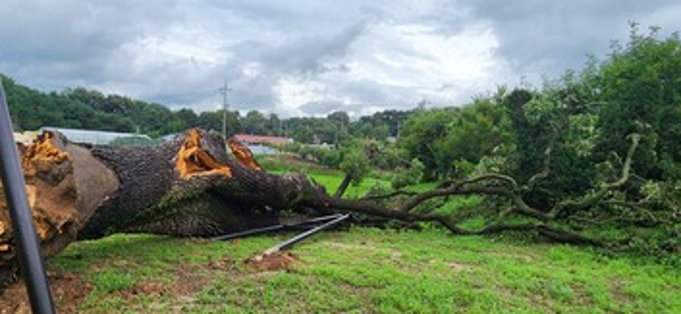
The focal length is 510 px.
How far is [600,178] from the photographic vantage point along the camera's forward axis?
933 centimetres

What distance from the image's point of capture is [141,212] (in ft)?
16.3

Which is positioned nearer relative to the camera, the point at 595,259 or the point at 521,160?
the point at 595,259

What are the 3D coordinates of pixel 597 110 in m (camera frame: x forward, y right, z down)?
(10.81, 5.19, -0.93)

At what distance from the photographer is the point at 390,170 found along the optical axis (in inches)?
481

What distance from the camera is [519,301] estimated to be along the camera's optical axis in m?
4.18

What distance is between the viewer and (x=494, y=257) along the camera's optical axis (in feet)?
20.4

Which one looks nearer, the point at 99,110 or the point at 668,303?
the point at 668,303

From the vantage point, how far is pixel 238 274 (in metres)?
4.21

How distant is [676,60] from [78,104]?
227ft

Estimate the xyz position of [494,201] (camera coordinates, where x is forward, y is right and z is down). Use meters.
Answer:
(9.97, 2.92, 0.86)

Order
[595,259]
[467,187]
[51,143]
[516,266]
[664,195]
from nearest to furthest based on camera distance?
[51,143] → [516,266] → [595,259] → [664,195] → [467,187]

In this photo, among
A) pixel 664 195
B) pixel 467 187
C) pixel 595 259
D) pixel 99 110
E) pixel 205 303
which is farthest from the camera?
pixel 99 110

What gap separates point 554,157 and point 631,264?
3.69 metres

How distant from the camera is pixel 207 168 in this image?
6.09m

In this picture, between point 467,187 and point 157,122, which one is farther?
point 157,122

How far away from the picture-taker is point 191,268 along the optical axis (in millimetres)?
4391

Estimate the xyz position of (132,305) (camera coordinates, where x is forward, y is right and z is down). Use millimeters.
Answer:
(3315, -1399, 996)

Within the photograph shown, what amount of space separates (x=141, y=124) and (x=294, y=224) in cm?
7099

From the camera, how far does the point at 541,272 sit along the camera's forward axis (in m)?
5.29

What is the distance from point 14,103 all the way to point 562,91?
55597 millimetres

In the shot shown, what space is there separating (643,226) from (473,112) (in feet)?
45.3

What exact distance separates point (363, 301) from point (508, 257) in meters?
3.19
